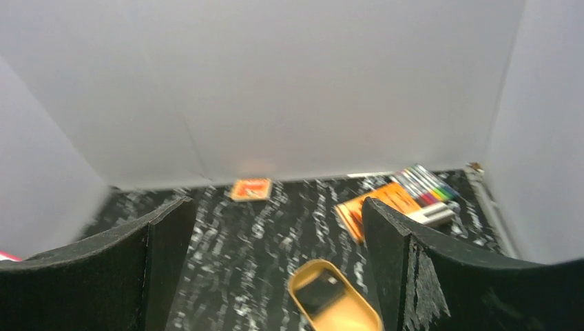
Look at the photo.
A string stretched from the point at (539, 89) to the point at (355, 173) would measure 45cm.
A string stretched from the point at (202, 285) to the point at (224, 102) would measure 45cm.
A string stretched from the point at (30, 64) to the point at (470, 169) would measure 118cm.
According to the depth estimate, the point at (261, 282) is 64cm from the camera.
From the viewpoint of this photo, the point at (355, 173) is 85cm away.
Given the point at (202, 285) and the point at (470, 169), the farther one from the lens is the point at (470, 169).
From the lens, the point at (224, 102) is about 77cm away.
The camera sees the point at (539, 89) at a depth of 52cm.
